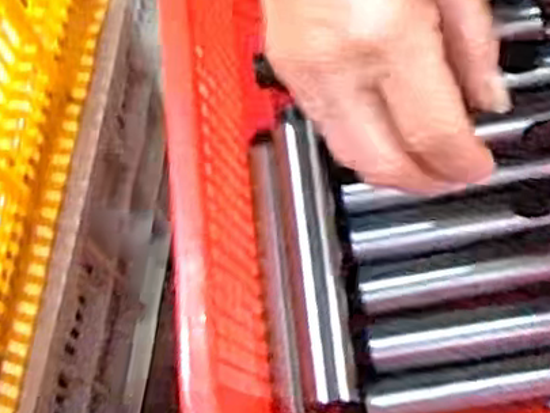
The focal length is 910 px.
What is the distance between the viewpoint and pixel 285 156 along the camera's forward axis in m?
0.46

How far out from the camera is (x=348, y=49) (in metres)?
0.31

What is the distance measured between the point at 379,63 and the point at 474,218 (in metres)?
0.17

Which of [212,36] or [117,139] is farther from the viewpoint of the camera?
[117,139]

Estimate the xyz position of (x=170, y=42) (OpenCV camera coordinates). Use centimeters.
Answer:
(-4.8, -7.5, 42.1)

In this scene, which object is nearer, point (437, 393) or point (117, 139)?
point (437, 393)

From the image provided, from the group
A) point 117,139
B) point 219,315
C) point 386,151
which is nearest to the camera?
point 386,151

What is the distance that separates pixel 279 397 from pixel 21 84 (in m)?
0.30

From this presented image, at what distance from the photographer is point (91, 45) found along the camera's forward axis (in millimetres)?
716

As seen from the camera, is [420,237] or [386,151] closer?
[386,151]

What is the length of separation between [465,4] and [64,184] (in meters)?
0.42

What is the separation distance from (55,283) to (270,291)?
10.05 inches

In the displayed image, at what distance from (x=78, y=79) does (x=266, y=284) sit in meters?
0.32

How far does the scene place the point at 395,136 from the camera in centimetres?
32.0

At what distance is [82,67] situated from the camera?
0.71 meters

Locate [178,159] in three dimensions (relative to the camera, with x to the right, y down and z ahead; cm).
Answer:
(-4.2, -2.1, 40.5)

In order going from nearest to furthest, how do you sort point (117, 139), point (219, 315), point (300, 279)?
point (219, 315)
point (300, 279)
point (117, 139)

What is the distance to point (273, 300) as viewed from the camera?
450mm

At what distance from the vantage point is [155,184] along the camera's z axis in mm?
890

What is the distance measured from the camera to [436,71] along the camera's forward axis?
309 mm

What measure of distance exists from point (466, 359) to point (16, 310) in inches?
13.20

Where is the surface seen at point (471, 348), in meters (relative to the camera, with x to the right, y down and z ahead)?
(0.096, 0.069, 0.437)

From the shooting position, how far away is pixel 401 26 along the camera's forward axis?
306 millimetres
